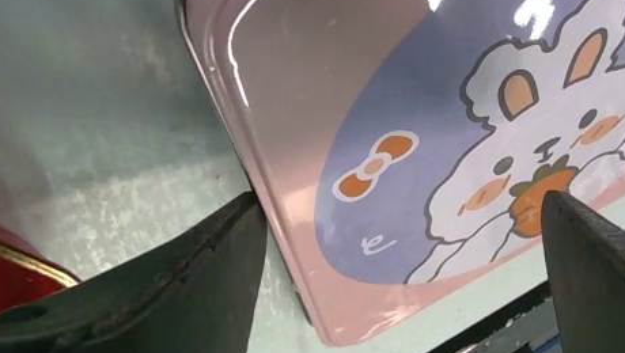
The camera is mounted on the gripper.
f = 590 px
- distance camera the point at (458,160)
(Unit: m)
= 0.161
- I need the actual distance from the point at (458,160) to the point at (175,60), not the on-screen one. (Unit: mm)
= 78
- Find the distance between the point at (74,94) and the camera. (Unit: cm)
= 13.6
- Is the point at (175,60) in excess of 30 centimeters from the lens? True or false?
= false
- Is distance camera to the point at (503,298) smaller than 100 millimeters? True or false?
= false
